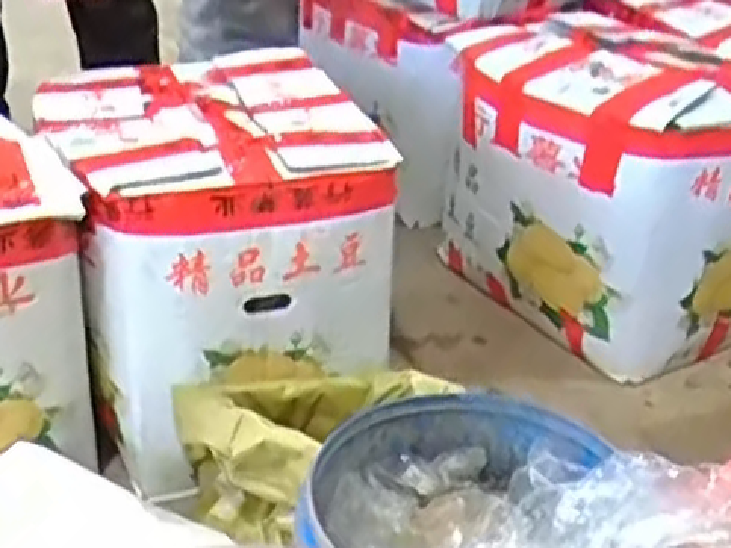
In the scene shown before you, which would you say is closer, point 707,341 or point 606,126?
point 606,126

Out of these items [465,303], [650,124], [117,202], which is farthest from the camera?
[465,303]

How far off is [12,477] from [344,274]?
389mm

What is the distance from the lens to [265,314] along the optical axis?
1057mm

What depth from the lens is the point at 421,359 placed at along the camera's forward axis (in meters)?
1.45

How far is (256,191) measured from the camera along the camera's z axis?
100.1cm

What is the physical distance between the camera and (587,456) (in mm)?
832

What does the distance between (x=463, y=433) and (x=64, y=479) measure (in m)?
0.41

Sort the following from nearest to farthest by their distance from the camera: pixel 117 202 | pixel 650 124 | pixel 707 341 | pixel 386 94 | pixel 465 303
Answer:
pixel 117 202 < pixel 650 124 < pixel 707 341 < pixel 465 303 < pixel 386 94

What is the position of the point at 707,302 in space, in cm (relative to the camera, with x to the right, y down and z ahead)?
(45.8, 3.7, 137.0)

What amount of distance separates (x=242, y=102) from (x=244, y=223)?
0.29 meters

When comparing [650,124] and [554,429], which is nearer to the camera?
[554,429]

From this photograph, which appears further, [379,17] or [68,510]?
[379,17]

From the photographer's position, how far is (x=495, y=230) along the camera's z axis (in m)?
1.45

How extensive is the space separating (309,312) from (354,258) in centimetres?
7.4

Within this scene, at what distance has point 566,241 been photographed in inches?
53.27

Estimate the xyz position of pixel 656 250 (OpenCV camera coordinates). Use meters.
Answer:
(0.365, -0.030, 1.286)

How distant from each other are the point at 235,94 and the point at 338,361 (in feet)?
1.23

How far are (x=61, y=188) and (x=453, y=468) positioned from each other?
454 millimetres

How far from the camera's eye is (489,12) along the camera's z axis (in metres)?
1.67

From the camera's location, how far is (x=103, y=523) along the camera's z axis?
97.8 centimetres

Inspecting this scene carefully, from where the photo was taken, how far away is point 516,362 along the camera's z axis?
1422 millimetres

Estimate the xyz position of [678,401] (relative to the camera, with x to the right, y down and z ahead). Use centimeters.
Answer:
(41.5, 16.9, 135.4)
